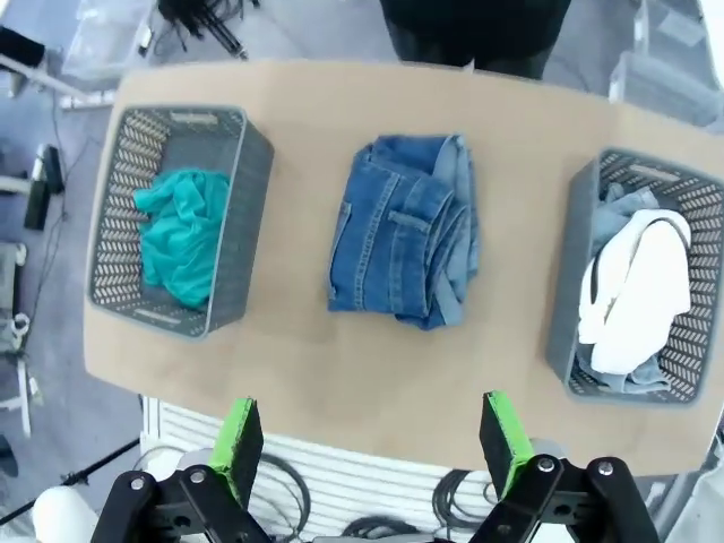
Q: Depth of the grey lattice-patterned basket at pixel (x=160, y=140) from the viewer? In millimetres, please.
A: 600 millimetres.
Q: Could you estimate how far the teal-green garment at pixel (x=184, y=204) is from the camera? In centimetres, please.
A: 50 centimetres.
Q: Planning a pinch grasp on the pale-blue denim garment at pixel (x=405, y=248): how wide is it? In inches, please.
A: 7 inches.
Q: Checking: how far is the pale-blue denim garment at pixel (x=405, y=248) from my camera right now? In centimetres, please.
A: 52 centimetres.
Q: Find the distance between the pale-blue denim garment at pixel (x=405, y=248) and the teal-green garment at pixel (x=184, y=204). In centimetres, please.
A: 29 centimetres.
